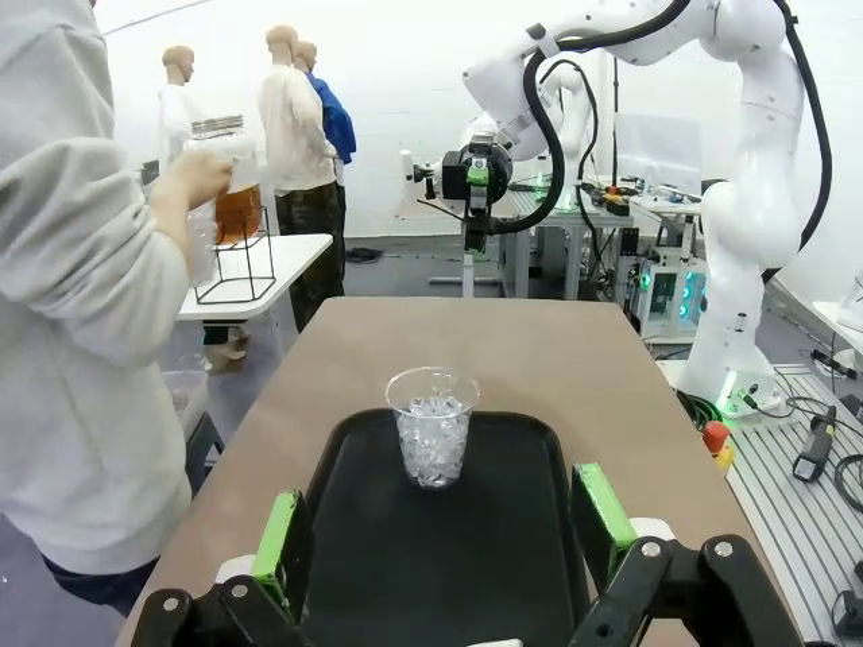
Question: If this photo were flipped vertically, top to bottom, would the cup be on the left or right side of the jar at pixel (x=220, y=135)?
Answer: Right

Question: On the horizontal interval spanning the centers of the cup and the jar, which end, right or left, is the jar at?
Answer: Left

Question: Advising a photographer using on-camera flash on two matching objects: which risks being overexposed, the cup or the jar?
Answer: The cup

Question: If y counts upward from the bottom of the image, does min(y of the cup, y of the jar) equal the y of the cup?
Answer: Yes

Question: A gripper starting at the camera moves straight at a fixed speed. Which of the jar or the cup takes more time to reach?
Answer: The jar

